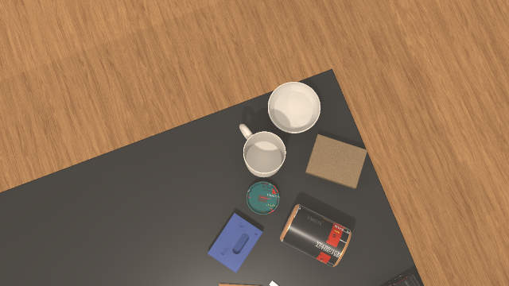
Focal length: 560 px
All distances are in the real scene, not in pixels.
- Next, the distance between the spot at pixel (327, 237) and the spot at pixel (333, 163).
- roughly 0.150 m
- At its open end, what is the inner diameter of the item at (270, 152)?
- roughly 0.073 m
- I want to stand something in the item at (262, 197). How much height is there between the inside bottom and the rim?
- roughly 0.012 m
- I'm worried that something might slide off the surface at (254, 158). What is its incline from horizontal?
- roughly 0 degrees
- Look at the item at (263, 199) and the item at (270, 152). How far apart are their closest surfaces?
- roughly 0.009 m
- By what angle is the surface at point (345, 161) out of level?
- roughly 0 degrees
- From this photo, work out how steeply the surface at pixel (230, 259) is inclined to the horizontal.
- roughly 0 degrees
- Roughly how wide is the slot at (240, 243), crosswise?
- roughly 0.015 m
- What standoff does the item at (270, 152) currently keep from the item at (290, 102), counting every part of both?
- roughly 0.026 m
